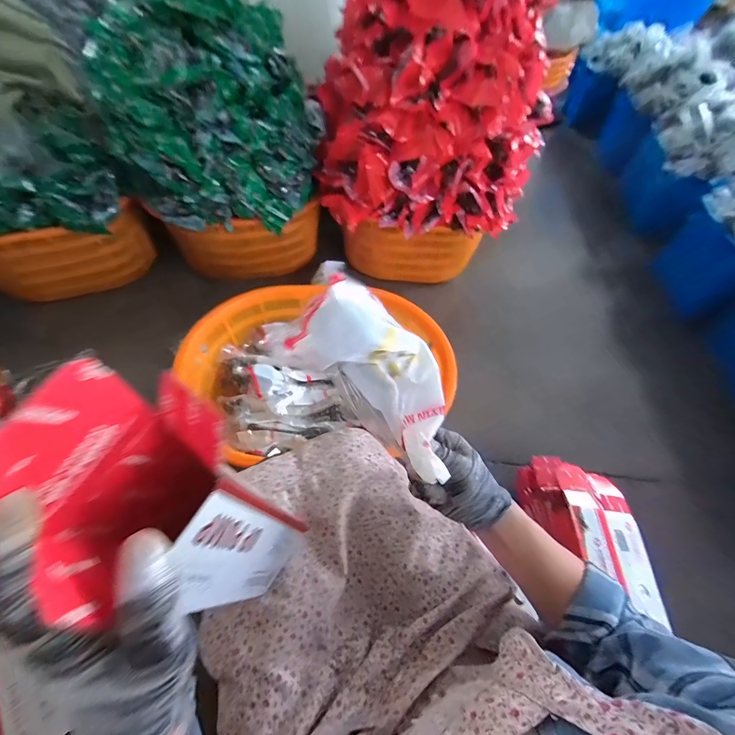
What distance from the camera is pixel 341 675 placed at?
37.4 cm

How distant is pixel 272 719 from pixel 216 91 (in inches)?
43.49

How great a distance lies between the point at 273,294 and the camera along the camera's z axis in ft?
2.94

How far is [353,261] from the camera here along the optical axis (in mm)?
1264

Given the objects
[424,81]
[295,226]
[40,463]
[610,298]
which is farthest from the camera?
[610,298]

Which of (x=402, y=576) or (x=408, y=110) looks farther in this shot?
(x=408, y=110)

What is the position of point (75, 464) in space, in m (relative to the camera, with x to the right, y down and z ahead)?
(-0.150, 0.050, 0.178)

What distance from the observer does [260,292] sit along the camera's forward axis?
34.74 inches

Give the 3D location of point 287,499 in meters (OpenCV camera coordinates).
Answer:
(-0.103, 0.169, 0.445)

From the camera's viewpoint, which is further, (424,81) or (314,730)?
(424,81)

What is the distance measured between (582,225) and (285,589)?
6.943 feet

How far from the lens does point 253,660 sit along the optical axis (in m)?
0.36

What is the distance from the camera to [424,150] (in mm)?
871

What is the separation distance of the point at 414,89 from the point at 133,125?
66.2cm

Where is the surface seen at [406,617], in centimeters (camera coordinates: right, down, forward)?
(4.6, 29.4, 40.8)

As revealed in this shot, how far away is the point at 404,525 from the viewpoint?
445 millimetres

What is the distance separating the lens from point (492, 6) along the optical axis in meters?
0.77

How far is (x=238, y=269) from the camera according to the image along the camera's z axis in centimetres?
127.2

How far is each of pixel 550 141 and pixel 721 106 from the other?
2.786 ft

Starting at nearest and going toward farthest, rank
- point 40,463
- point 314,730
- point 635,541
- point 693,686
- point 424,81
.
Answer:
1. point 40,463
2. point 693,686
3. point 314,730
4. point 635,541
5. point 424,81

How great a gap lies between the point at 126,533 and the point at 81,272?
1276mm

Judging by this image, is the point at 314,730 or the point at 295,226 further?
the point at 295,226

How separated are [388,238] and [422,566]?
975 mm
